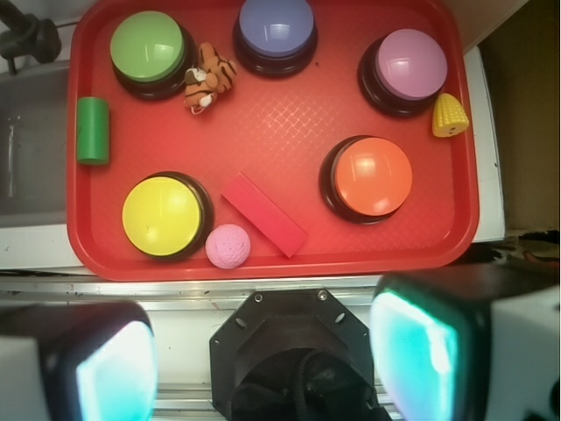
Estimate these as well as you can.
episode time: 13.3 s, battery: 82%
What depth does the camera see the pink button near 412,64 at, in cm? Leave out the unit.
26.0
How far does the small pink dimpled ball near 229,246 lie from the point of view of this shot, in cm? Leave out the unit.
26.0
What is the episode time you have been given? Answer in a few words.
13.3 s
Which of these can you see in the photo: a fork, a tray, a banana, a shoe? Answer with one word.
Tray
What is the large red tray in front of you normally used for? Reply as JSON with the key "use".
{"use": "carrying or holding items, such as food"}
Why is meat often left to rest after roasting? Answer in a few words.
To keep its juices in
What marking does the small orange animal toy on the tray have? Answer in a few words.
Dark stripes
